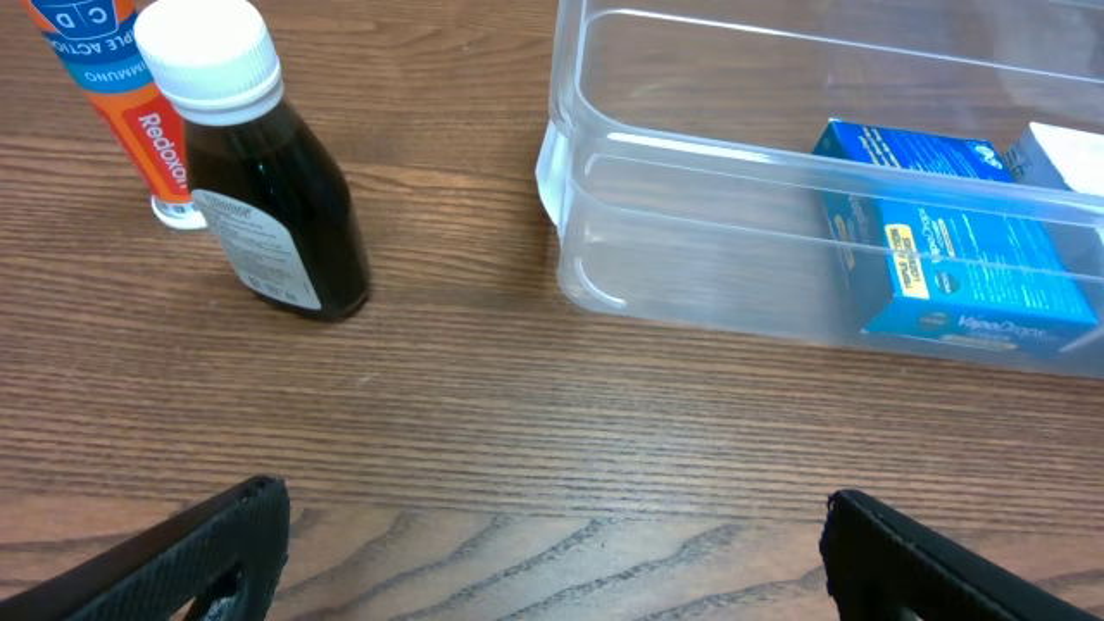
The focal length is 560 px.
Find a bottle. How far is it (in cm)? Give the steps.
Pixel: (266, 181)
Opposite edges: (192, 189), (307, 130)
Size in pixels = √((307 - 192)² + (189 - 130)²) = 129 px
Actual size ≈ 4.0 cm
Distance from the camera = focal length × actual size / size in pixels = 560 × 4.0 / 129 = 17.4 cm
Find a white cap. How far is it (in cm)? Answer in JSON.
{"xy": [204, 42], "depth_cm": 13.6}
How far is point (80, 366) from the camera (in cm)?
20.1
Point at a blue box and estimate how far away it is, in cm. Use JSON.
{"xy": [953, 301], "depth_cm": 19.7}
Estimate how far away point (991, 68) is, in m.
0.380
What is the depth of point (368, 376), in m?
0.210
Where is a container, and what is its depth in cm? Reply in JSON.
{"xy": [702, 85], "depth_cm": 33.4}
